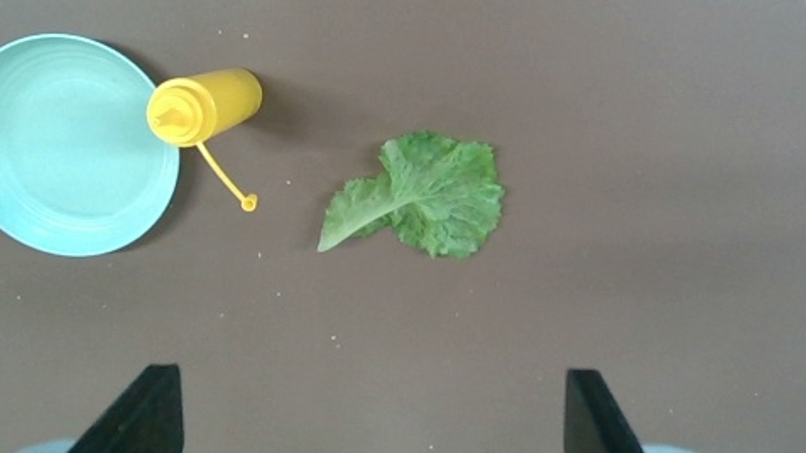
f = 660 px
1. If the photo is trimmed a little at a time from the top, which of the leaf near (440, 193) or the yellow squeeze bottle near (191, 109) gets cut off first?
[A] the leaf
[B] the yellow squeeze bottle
[B] the yellow squeeze bottle
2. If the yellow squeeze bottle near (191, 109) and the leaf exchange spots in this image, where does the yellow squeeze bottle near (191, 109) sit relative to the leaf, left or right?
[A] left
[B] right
[B] right
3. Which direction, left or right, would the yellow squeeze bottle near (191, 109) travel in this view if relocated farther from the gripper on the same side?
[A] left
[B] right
[A] left
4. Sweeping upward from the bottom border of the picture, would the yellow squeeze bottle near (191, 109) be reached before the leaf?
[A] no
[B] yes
[A] no
